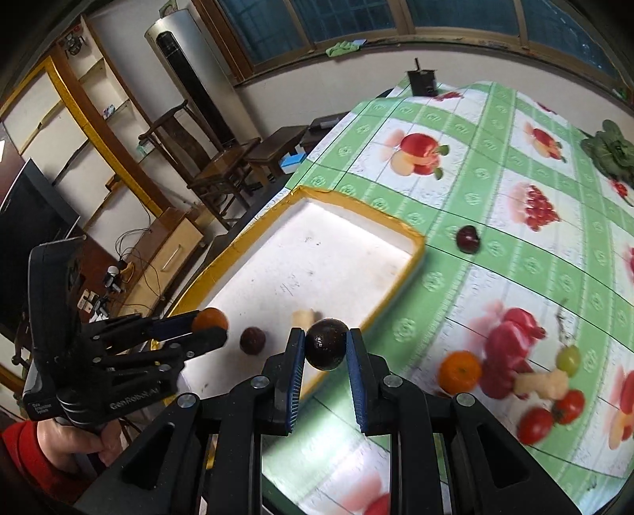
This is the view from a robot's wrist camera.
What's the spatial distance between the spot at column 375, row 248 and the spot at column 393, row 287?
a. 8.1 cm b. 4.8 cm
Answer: a
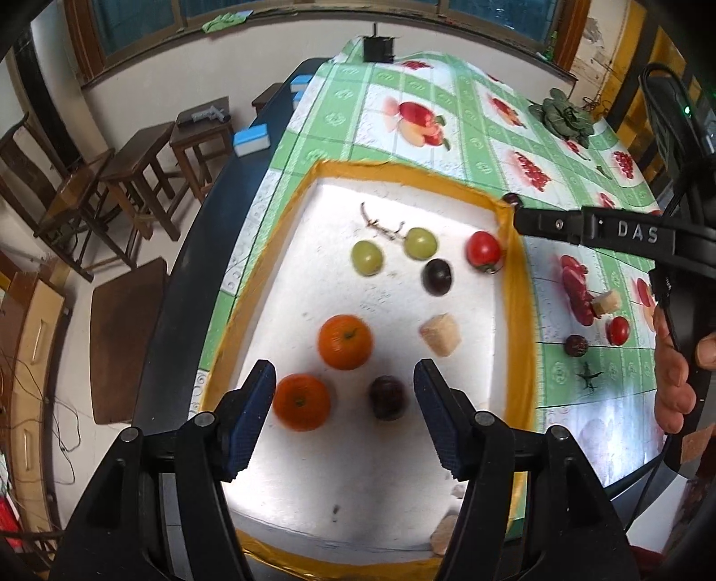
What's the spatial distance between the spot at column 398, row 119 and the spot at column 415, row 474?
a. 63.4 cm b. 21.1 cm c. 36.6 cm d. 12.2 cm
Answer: c
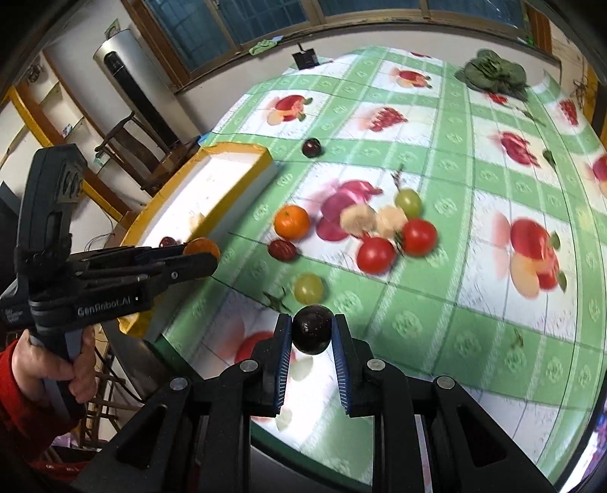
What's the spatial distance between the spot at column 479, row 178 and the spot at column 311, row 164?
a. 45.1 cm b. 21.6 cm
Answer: b
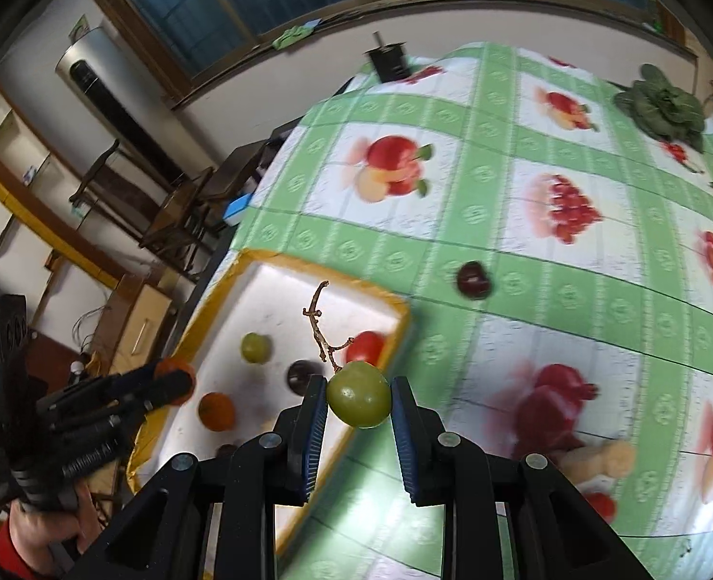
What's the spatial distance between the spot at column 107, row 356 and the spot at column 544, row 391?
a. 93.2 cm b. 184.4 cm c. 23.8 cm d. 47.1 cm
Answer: b
